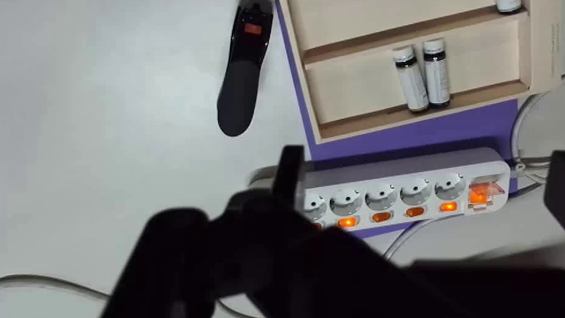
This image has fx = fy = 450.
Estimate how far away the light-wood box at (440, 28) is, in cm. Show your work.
Actual size ≈ 28.0 cm
Endpoints: (296, 62), (559, 1)
Apparent size = sqrt((559 - 296)^2 + (62 - 1)^2) = 270 px
Distance from the camera = focal length * actual size / apparent size = 450 * 28.0 / 270 = 46.7 cm
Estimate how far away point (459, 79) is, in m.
0.521
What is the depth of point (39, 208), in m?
0.509
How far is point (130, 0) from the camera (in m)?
0.430
